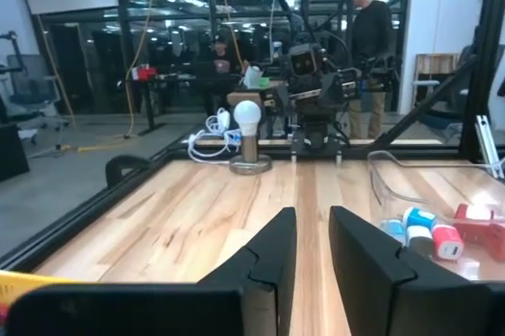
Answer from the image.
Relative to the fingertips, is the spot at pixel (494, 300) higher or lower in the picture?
lower

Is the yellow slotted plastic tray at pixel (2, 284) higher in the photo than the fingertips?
no

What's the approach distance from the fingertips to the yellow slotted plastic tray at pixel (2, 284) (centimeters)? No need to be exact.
14

